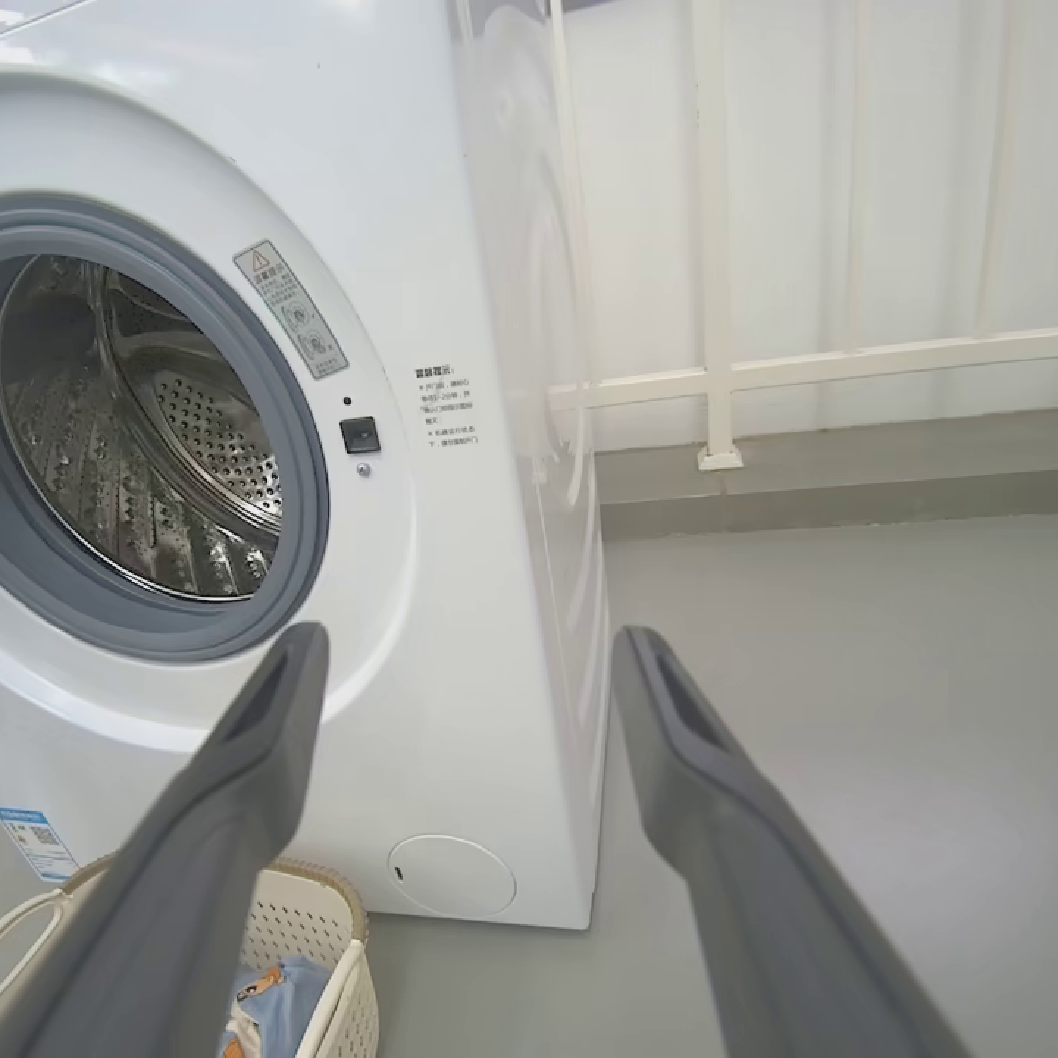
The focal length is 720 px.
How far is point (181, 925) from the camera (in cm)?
6.2
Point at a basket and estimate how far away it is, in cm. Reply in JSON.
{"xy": [309, 923], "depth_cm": 55.0}
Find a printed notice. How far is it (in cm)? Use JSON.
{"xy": [269, 276], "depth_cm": 39.8}
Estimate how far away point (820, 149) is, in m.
0.980
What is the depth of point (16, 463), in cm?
58.3
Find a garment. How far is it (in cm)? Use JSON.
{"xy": [276, 994], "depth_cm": 45.1}
